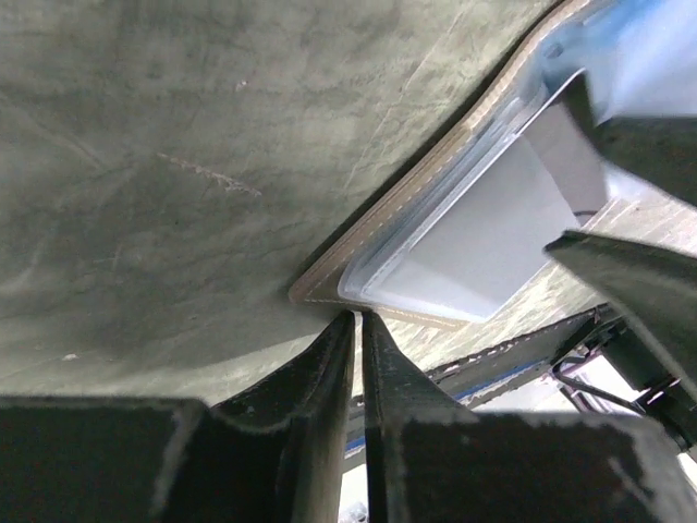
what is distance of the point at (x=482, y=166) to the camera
11.2 centimetres or so.
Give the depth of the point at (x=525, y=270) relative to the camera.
It's 17.8 centimetres away.
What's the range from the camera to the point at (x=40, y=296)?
Its depth is about 8.3 centimetres.
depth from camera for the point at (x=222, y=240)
I'd estimate 9.5 centimetres.
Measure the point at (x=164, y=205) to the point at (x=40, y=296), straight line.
I get 2.7 centimetres.
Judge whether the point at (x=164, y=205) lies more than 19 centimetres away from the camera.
no
